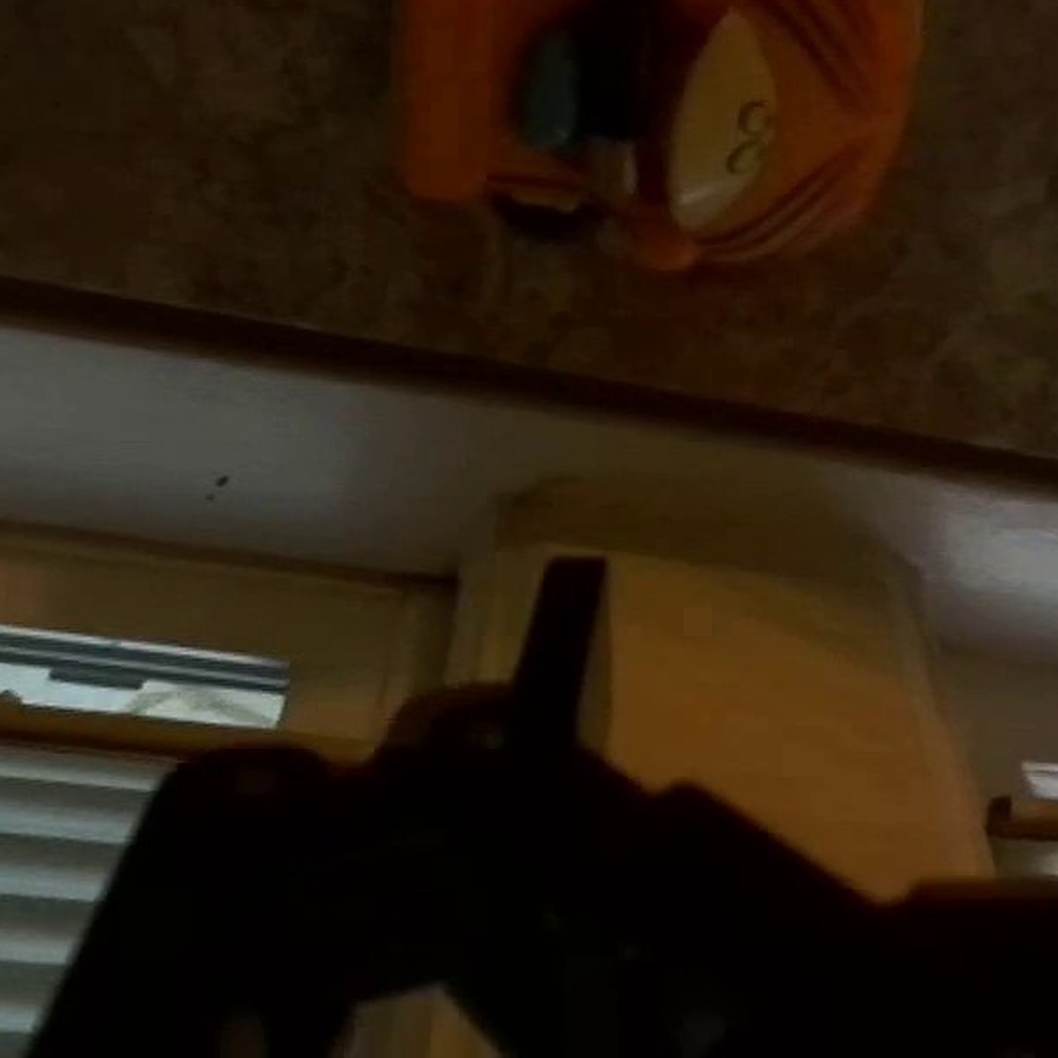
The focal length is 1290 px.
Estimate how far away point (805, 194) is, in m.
0.285
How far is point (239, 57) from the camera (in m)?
0.317
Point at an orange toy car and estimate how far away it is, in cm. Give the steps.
Position in the image: (826, 85)
Opposite edges: (398, 8), (917, 67)
Size in the image = sqrt((917 - 398)**2 + (67 - 8)**2) = 522 px
True size ~ 11.0 cm
Depth = focal length * true size / size in the image = 1290 * 11.0 / 522 = 27.2 cm
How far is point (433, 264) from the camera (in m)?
0.354
